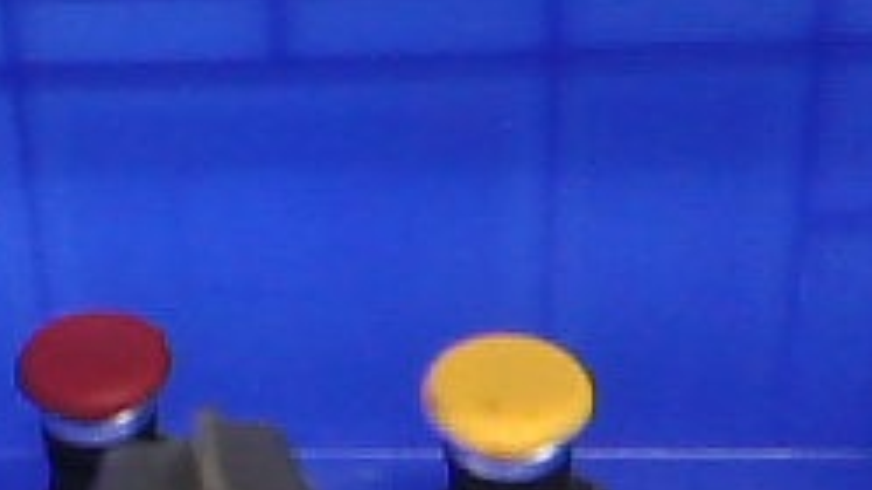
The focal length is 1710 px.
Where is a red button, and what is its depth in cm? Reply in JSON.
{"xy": [92, 369], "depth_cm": 41.0}
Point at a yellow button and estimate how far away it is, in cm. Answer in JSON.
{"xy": [506, 393], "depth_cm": 38.5}
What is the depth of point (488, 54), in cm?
42.5
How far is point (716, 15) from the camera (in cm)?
41.6
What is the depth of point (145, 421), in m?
0.411
